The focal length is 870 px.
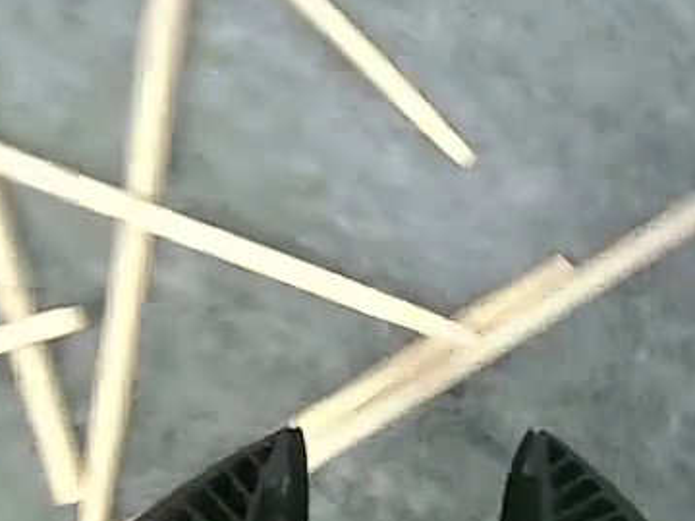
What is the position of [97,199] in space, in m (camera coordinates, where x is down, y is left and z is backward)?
(-0.013, 0.054, -0.192)

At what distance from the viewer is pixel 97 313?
0.622ft

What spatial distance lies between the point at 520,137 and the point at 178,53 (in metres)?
0.082

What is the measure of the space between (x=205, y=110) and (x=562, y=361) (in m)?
0.101

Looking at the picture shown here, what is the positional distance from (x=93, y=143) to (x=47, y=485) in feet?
0.245

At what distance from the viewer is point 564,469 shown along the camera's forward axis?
12.0cm

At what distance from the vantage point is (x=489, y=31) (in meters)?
0.216

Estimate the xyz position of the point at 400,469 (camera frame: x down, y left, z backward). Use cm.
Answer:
(4.7, -1.2, -19.4)

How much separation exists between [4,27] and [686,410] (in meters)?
0.179

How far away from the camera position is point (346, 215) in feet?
0.663

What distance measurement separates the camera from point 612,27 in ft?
0.727

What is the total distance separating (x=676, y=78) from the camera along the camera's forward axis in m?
0.222

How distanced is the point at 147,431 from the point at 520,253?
9.4cm

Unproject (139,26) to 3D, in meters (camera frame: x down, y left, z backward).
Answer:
(-0.053, 0.047, -0.203)

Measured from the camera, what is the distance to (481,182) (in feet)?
0.685

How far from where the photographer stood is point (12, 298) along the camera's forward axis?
18.5 centimetres

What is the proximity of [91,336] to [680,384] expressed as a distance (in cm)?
13.6

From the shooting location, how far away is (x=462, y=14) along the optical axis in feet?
0.708
